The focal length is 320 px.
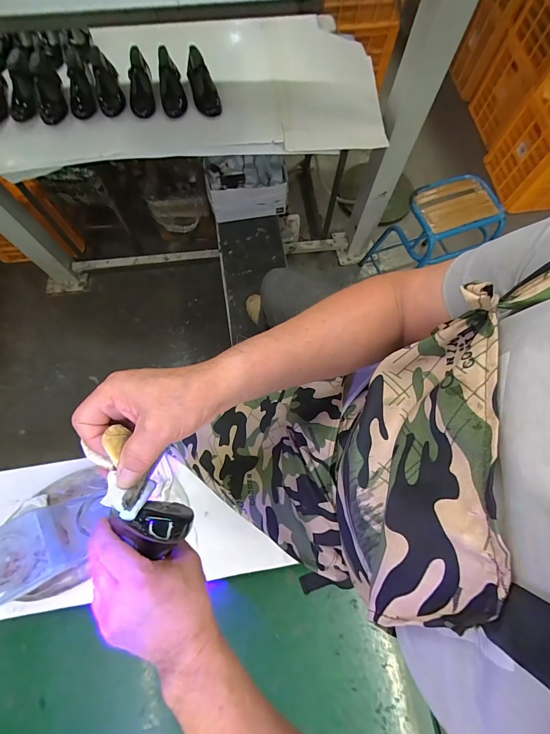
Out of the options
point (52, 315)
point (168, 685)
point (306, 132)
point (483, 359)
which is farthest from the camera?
point (52, 315)

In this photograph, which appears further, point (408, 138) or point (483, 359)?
point (408, 138)

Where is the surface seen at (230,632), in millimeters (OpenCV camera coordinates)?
(-78, 472, 576)

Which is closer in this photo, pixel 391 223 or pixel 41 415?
pixel 41 415

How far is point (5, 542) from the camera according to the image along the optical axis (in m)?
0.48

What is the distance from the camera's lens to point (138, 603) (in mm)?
281

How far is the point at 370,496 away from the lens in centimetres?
29.0

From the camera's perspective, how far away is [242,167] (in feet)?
4.05

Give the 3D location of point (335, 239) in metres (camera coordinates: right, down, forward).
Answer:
(0.290, -0.615, 1.555)

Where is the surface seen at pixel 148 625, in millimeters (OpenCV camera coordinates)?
(-110, 225, 282)

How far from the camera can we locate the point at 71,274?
5.043 ft

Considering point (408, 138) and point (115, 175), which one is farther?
point (115, 175)

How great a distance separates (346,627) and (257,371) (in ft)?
1.90

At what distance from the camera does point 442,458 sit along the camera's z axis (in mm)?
216

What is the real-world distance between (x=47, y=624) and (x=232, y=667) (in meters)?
0.53

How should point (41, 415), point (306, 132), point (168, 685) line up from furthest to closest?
point (41, 415)
point (306, 132)
point (168, 685)

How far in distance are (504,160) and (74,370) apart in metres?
2.26

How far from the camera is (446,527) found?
0.19 m

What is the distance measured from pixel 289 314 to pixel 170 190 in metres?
1.31

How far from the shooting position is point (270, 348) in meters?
0.31

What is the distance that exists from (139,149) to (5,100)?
0.45 m

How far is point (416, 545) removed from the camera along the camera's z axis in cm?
19.7

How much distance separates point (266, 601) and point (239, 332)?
82.5cm
